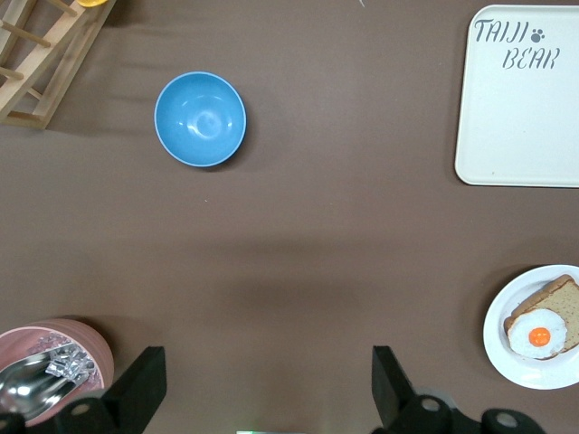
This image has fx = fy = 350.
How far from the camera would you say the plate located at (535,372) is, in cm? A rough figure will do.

59

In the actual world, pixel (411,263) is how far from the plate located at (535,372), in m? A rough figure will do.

0.28

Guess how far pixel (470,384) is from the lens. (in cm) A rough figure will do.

63

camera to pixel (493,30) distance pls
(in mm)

528

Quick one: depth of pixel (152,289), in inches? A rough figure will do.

24

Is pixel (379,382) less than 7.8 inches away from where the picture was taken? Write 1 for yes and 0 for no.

1

